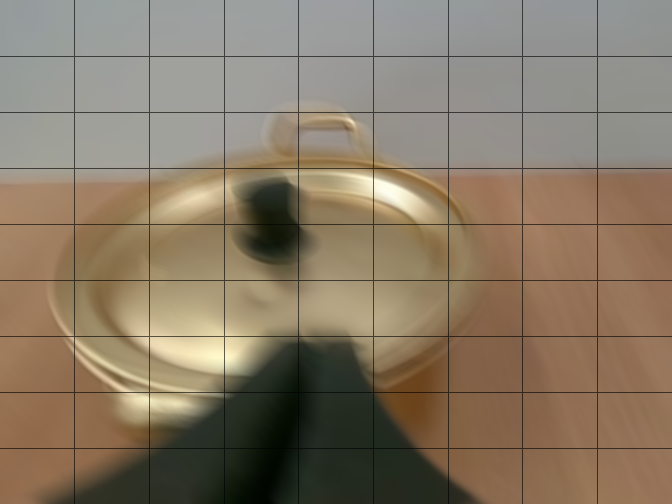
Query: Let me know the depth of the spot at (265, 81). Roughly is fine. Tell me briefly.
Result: Maybe 47 cm.
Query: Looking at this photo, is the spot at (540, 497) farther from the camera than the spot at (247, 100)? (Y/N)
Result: N.
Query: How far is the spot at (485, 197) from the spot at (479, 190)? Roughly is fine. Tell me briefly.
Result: Around 1 cm, point to point.
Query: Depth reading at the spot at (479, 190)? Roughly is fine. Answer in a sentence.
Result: Its depth is about 47 cm.
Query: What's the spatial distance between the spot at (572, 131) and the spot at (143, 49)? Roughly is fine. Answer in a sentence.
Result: They're about 30 cm apart.
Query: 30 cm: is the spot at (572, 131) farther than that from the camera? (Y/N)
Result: Y.
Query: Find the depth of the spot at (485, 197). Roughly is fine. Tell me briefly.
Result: Maybe 46 cm.
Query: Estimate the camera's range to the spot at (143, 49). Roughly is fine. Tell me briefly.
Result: Around 47 cm.
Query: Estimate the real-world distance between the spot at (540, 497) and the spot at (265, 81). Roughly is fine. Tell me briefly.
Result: Estimated: 32 cm.
